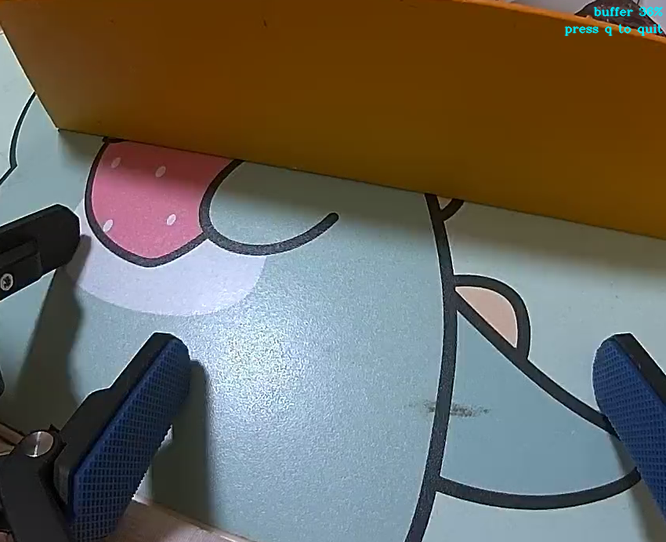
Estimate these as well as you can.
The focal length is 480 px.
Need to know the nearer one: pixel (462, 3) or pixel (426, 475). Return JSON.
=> {"answer": "pixel (462, 3)"}
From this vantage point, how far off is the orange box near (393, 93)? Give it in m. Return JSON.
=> {"answer_m": 0.111}
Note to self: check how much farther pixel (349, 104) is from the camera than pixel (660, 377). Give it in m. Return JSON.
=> {"answer_m": 0.040}
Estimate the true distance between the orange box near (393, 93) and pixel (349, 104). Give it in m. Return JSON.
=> {"answer_m": 0.013}
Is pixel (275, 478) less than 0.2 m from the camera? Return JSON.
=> {"answer": true}
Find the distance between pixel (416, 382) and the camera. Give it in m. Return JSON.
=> {"answer_m": 0.117}
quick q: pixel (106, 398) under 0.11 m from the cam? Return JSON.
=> {"answer": true}
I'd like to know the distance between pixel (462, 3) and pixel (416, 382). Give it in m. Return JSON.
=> {"answer_m": 0.088}
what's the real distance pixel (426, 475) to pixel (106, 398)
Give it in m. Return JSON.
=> {"answer_m": 0.071}
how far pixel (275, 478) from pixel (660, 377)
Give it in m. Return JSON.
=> {"answer_m": 0.088}
